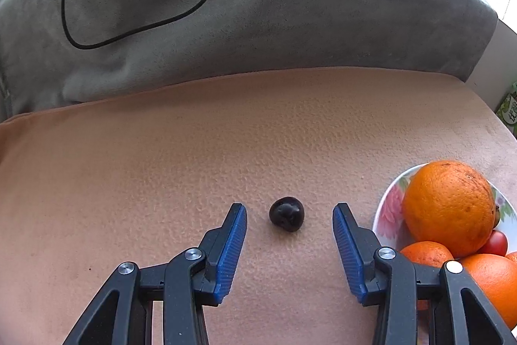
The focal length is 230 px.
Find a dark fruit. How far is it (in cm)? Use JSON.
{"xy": [287, 212], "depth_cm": 15.0}
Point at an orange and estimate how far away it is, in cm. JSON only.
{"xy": [447, 202], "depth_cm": 10.9}
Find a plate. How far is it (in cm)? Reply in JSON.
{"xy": [390, 230], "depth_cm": 14.2}
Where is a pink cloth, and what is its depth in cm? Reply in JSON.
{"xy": [98, 185], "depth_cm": 15.1}
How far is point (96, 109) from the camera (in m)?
0.201
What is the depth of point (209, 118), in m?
0.217
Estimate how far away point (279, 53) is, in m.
0.233
